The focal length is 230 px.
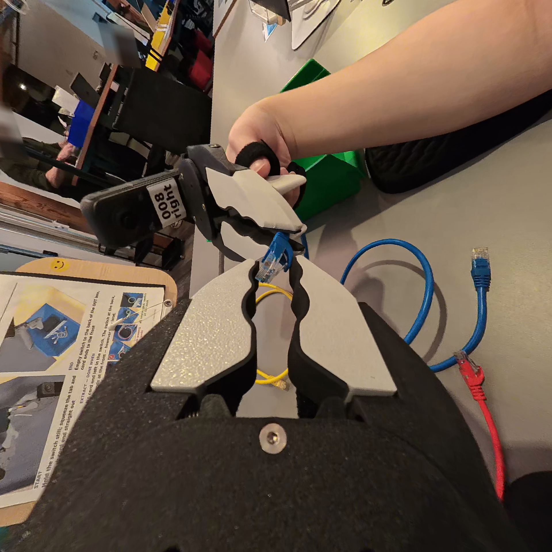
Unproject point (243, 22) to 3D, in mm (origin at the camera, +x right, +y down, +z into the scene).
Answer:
(-151, -1191, 1090)

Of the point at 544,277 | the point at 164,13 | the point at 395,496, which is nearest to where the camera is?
the point at 395,496

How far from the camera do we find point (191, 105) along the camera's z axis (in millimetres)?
1339

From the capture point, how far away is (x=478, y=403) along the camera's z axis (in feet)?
0.681

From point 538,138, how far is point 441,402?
1.050 ft

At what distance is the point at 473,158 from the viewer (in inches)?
10.29

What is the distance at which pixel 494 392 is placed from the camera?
0.203m

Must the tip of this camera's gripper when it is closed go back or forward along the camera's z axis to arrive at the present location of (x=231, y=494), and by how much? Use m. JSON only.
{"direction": "back", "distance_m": 0.102}

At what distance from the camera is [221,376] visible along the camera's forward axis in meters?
0.065

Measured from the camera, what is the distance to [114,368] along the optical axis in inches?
2.65

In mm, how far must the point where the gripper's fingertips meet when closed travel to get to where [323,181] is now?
231

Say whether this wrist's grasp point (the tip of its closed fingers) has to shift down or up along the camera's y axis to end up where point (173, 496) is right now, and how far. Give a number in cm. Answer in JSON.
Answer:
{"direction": "down", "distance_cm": 4.8}

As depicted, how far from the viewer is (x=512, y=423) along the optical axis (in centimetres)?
19.2

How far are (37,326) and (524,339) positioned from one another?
1.905 ft

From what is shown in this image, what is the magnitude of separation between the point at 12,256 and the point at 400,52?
4642 mm

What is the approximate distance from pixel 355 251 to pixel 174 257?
262.4 cm

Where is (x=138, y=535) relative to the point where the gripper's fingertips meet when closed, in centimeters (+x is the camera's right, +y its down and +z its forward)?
(-2.1, 5.0, -10.6)

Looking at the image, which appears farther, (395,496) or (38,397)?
(38,397)

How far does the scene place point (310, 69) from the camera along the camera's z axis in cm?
37.6

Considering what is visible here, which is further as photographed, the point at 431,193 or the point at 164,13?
the point at 164,13

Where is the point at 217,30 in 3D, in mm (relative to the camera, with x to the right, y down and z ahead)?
(-347, -1463, 1379)

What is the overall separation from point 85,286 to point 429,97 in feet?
1.722

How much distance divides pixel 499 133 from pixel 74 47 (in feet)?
26.381

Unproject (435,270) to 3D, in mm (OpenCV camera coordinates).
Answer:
(178, -6, 260)

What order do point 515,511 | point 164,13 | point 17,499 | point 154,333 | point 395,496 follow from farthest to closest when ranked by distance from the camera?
point 164,13 > point 17,499 > point 515,511 > point 154,333 > point 395,496

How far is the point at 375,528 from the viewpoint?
0.038m

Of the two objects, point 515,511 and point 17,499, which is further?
point 17,499
